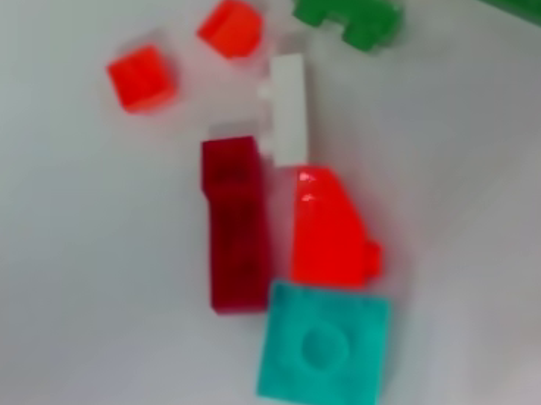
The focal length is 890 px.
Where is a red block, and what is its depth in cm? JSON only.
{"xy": [335, 254], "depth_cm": 23.7}
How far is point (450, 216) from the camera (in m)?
0.242
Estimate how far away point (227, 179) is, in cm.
24.9
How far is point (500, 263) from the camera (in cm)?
23.8
